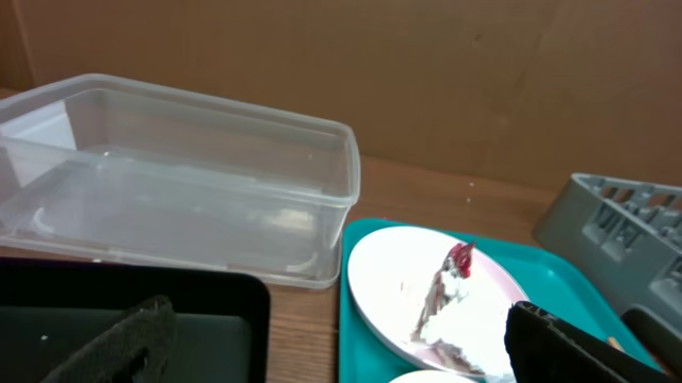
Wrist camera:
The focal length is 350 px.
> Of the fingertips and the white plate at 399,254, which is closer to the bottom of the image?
The fingertips are nearer the bottom of the image than the white plate at 399,254.
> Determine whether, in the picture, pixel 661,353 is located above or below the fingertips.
Pixel 661,353 appears below the fingertips in the picture.
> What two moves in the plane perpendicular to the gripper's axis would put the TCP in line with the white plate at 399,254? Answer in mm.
It's 63 millimeters right and 159 millimeters down in the gripper's frame.
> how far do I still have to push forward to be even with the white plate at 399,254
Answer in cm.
Close to 24.4 centimeters.
